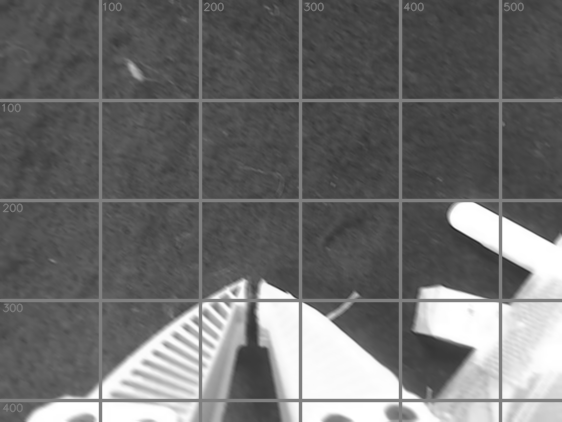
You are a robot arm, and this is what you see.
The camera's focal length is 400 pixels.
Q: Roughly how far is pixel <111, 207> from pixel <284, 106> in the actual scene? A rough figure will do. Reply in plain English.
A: They're about 9cm apart.
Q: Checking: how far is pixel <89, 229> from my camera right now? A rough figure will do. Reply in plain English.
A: Somewhere near 17cm.
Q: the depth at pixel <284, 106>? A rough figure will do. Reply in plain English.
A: Around 19cm.
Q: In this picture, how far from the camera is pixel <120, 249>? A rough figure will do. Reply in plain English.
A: It's about 17cm away.
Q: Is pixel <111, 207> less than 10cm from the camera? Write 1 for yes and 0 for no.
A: 0
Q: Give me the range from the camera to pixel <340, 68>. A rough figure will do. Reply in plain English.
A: About 20cm.
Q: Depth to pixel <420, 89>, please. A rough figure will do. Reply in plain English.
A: Close to 20cm.
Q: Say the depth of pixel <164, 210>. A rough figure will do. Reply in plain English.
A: It's 18cm away.
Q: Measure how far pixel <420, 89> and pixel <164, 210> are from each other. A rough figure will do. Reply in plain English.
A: 14cm
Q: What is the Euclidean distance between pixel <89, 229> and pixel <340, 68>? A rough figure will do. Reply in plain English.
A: My estimate is 14cm.
